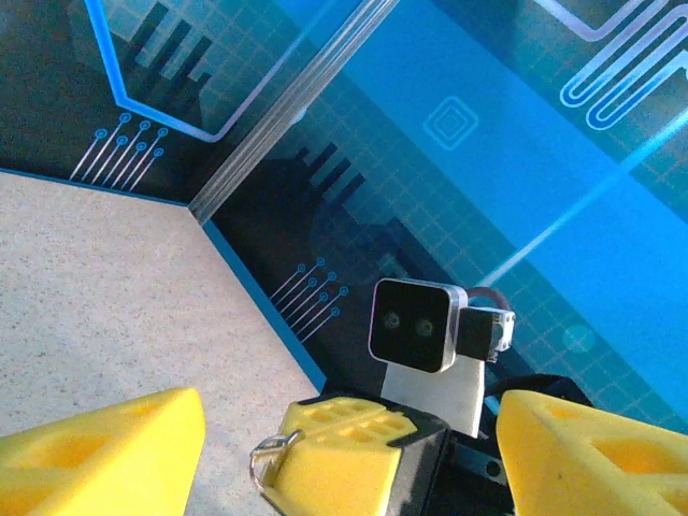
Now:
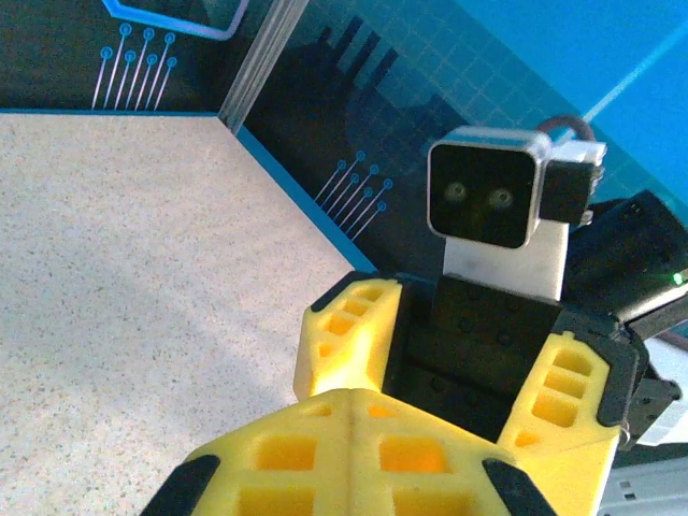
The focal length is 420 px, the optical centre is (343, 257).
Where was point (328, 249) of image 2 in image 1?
[278, 348]
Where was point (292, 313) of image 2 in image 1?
[239, 407]
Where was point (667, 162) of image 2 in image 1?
[585, 299]
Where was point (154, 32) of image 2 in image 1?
[150, 125]
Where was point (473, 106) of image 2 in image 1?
[427, 232]
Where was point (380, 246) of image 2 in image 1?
[329, 351]
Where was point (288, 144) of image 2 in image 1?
[252, 242]
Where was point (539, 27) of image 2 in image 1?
[483, 177]
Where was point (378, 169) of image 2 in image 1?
[336, 276]
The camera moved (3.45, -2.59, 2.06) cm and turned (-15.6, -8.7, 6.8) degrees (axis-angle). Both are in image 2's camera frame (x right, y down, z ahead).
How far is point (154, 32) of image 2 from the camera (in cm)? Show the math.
In image 1: (150, 125)
Lens distortion: small
Without the rotation = (150, 125) rotated by (15.6, 8.7, -6.8) degrees = (183, 21)
Disparity in x = 183 - 154 = 29 px
Pixels from centre = 183 - 343 = -160 px
Depth = (focal length × move right - pixels from centre × move ahead) / disparity = (420 × 3.45 - (-160) × 2.06) / 29 = (1449 - (-329.6)) / 29 = 1778.6 / 29 = 61.3 cm
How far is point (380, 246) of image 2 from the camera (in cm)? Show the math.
In image 1: (329, 351)
Lens distortion: small
Without the rotation = (329, 351) rotated by (15.6, 8.7, -6.8) degrees = (397, 233)
Disparity in x = 397 - 380 = 17 px
Pixels from centre = 397 - 343 = 54 px
Depth = (focal length × move right - pixels from centre × move ahead) / disparity = (420 × 3.45 - 54 × 2.06) / 17 = (1449 - 111.24) / 17 = 1337.76 / 17 = 78.7 cm
